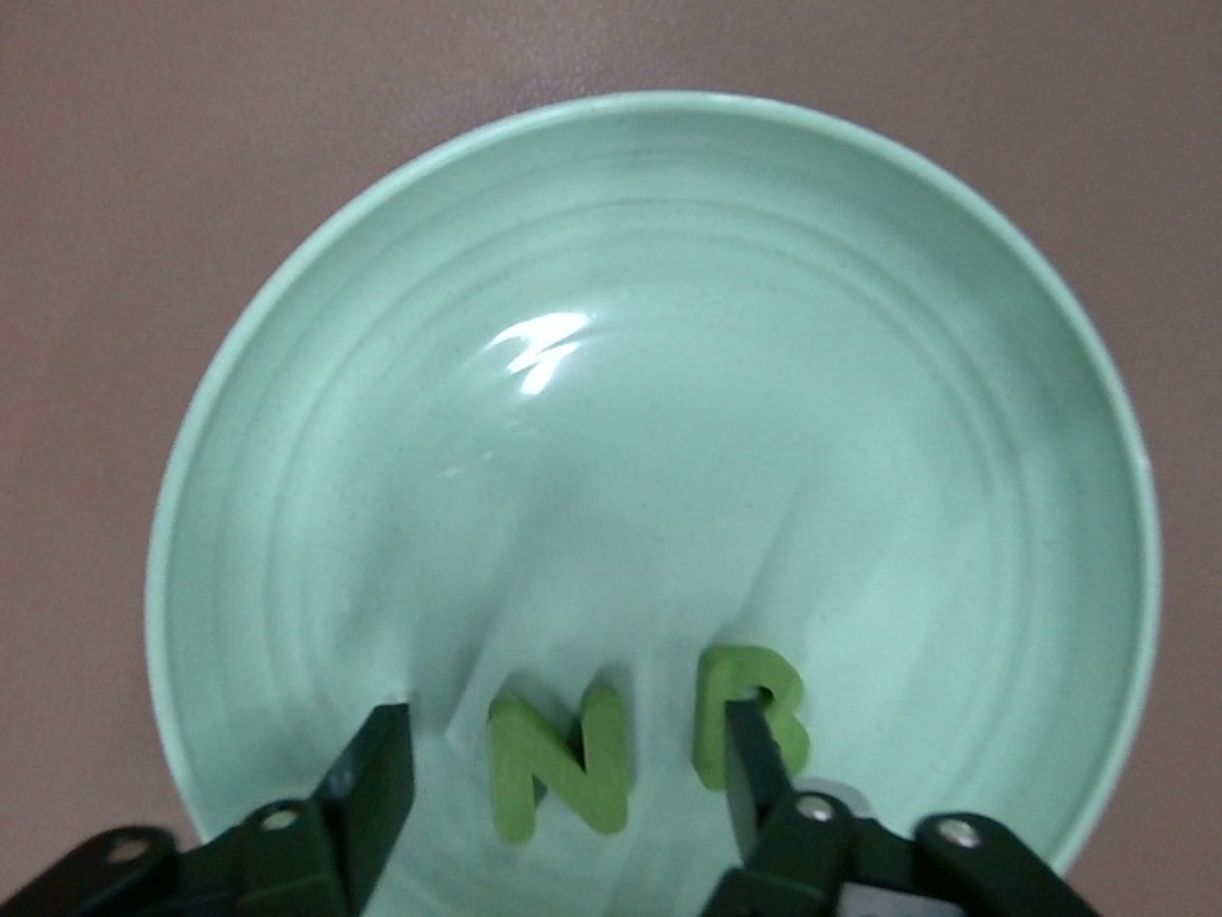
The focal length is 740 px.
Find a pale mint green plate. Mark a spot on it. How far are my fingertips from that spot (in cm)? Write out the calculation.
Where the fingertips would meet: at (566, 730), depth ≈ 16.4 cm
Pale mint green plate: at (652, 342), depth ≈ 15.9 cm
Forward = object depth - fingertip depth = 15.9 - 16.4 = -0.5 cm
Right of the fingertips ≈ 1.9 cm
Down from the fingertips ≈ -8.5 cm
Distance = √(forward² + right² + down²) = √((-0.5)² + 1.9² + (-8.5)²) = 8.7 cm
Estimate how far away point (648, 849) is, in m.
0.170
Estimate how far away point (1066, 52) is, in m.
0.164
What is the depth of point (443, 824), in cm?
16.3
